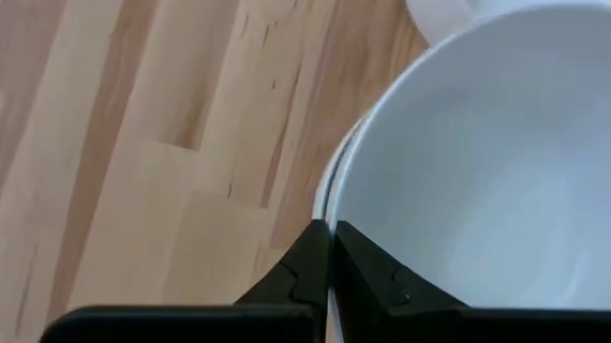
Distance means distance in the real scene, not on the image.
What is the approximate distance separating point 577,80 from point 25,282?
25.9 cm

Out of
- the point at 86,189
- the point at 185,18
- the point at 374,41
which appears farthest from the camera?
the point at 374,41

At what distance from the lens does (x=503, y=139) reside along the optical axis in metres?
0.132

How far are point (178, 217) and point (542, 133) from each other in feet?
0.582

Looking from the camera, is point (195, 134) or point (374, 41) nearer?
point (195, 134)

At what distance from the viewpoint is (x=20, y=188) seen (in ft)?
0.573

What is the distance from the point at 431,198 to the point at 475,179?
0.020m

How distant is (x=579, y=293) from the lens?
14.0 centimetres

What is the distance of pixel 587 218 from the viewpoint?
139mm

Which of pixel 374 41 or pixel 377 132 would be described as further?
pixel 374 41

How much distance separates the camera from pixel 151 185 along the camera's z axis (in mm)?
190

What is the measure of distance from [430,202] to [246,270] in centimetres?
11.6

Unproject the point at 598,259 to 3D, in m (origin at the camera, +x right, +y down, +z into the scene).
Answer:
(0.118, 0.036, 0.139)

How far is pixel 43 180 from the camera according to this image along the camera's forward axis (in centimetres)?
17.7

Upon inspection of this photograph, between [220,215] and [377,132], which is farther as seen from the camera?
[220,215]

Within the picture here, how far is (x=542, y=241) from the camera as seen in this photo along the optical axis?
0.141 m

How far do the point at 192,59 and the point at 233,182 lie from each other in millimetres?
75

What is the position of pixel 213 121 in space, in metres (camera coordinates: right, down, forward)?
(-0.053, -0.029, 0.202)

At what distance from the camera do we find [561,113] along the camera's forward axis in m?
0.130

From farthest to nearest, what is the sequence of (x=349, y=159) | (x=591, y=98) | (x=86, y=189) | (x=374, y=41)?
(x=374, y=41)
(x=86, y=189)
(x=591, y=98)
(x=349, y=159)

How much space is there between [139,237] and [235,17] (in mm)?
139

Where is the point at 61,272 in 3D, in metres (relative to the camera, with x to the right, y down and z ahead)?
(-0.126, 0.052, 0.176)

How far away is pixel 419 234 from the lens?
0.427 ft
